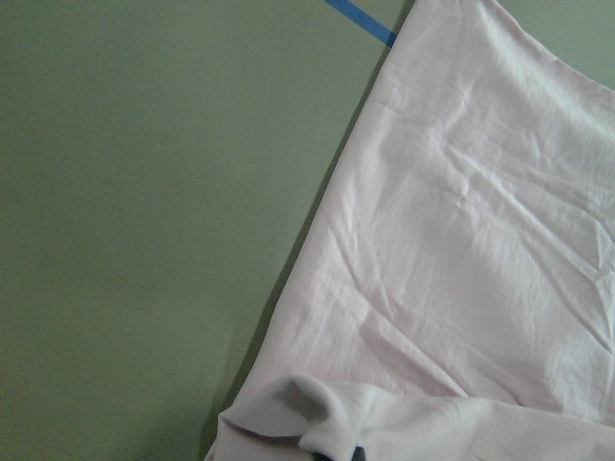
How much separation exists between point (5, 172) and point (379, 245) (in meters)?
0.210

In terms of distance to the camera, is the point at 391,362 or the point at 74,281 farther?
the point at 391,362

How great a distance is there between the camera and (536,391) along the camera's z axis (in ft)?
0.934

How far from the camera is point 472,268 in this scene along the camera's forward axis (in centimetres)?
28.5

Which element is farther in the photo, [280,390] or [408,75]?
[408,75]

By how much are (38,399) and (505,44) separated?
0.360 meters

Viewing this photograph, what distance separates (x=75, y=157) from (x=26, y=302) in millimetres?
80

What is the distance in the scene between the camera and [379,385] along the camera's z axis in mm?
260

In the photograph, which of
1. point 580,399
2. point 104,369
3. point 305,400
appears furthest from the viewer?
point 580,399

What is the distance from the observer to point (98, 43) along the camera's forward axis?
0.253 meters

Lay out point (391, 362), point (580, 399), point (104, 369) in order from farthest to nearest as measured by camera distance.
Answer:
point (580, 399) > point (391, 362) > point (104, 369)

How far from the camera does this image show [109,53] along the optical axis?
25.4 centimetres

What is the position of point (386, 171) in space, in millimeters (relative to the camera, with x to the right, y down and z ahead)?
(49, -39, 280)

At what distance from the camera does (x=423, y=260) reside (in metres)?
0.278

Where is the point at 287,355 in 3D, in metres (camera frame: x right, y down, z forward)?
(-0.011, 0.069, 0.250)

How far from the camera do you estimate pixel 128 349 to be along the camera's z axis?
237 millimetres

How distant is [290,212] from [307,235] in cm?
1.7

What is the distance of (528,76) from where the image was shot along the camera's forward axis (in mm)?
313

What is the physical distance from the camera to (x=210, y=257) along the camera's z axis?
0.826 ft

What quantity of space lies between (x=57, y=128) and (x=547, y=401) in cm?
33.6

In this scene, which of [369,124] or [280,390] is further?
[369,124]

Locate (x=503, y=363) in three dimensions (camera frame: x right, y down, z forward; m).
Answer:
(0.123, 0.082, 0.282)
